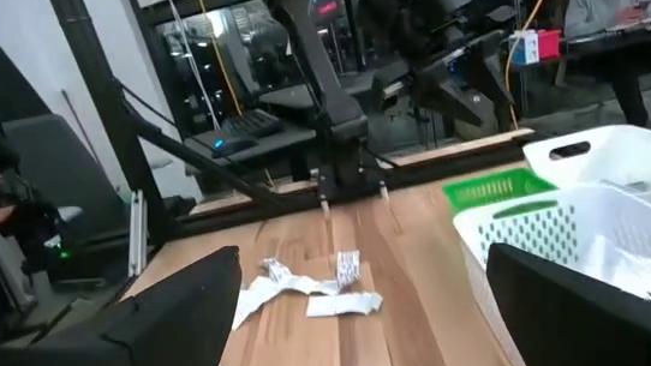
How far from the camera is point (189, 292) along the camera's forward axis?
0.08 m

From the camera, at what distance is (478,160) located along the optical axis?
707 millimetres

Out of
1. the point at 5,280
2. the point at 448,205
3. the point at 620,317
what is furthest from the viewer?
the point at 5,280

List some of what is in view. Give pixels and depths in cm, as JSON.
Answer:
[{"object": "person", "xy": [615, 5], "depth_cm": 258.2}, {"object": "packets", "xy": [314, 286], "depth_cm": 46.6}]

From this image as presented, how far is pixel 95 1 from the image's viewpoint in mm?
3087

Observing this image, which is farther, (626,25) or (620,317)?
(626,25)

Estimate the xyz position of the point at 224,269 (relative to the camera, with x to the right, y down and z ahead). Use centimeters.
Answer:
(-2.4, 2.1, 9.2)

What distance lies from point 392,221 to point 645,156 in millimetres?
334

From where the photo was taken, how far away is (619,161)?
19.78 inches

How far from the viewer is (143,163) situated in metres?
0.67

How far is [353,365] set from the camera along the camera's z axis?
33.7 centimetres

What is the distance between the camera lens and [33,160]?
64.35 inches

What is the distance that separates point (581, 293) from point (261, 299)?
16.86 inches

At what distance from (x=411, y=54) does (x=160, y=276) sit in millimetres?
486

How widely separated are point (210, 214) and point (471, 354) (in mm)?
581

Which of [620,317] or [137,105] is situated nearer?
[620,317]

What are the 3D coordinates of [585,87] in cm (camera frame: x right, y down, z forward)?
(215.5, -79.5, 315.2)

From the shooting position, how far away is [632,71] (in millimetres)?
2535
